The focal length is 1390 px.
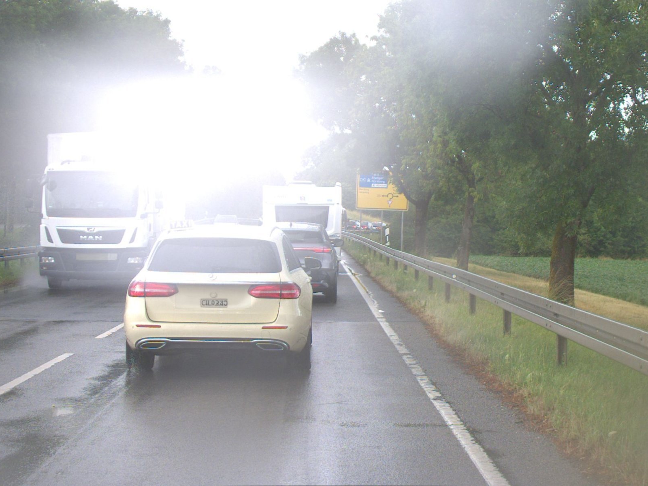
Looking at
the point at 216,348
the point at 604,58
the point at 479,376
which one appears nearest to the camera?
the point at 216,348

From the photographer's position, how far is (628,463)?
26.7 feet

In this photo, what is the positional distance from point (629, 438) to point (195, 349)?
5.00 m

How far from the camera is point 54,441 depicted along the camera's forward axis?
381 inches

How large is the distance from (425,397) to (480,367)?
95.9 inches

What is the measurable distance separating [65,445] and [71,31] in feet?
167

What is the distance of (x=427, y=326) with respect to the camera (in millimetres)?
20291

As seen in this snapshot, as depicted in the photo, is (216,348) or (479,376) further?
(479,376)

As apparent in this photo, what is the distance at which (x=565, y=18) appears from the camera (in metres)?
26.8

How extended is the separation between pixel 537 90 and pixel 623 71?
1.78 meters

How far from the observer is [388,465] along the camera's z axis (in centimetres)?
872

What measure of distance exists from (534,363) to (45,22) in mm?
42317

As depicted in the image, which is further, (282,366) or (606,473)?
(282,366)

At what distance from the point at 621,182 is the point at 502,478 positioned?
65.2 feet

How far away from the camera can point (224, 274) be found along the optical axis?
12.9m

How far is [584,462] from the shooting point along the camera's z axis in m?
8.72

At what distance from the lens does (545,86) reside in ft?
87.9

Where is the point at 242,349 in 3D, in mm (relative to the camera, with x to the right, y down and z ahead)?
(-751, 974, 12797)

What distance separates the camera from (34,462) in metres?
8.69

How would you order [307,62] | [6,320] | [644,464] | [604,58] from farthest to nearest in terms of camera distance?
1. [307,62]
2. [604,58]
3. [6,320]
4. [644,464]

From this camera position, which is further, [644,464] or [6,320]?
[6,320]

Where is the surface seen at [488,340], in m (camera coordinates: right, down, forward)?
(1.91, 1.12, 16.08)

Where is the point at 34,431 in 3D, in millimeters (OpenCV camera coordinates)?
(-2089, 1354, 10022)
